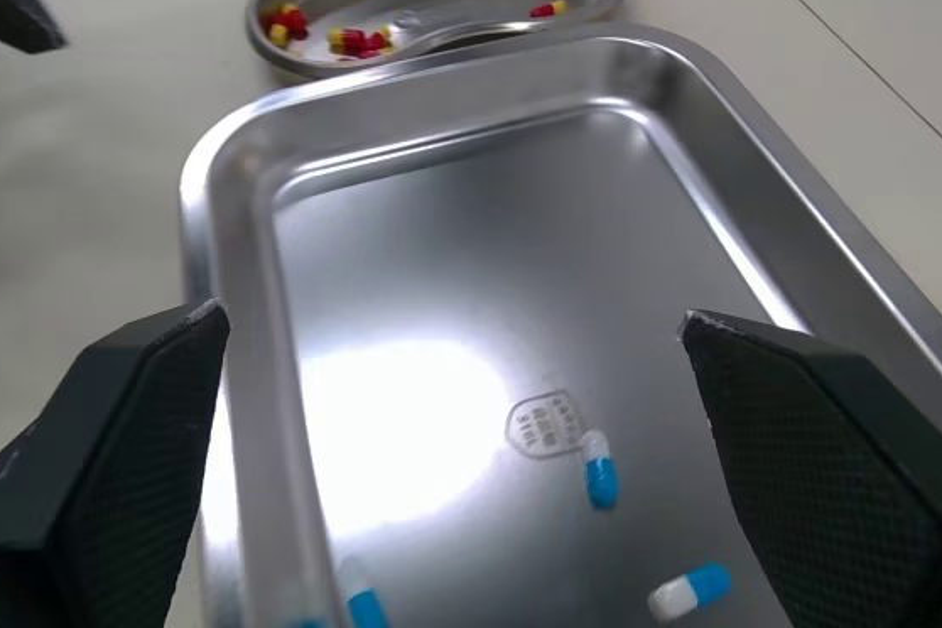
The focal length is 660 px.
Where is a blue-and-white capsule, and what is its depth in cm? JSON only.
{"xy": [600, 470], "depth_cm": 19.5}
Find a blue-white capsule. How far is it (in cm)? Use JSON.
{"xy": [363, 605], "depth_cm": 17.7}
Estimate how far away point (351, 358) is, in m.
0.223
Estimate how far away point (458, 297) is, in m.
0.234
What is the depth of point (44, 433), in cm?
6.3
